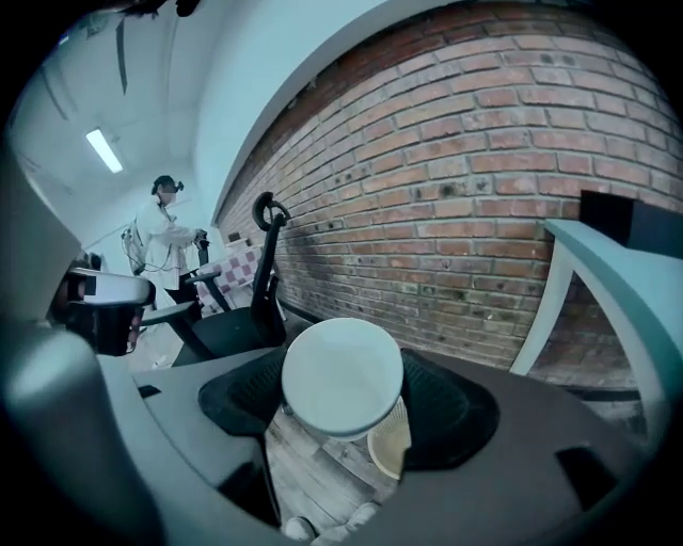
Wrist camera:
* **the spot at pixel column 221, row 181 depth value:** 1.228 metres
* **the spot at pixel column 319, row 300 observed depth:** 1.133 metres
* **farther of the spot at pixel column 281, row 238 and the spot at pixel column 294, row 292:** the spot at pixel column 294, row 292
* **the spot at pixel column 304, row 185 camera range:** 0.741 metres
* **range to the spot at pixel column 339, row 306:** 0.994 metres
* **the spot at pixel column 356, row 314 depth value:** 0.912 metres
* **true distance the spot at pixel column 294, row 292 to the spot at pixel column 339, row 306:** 0.577 metres
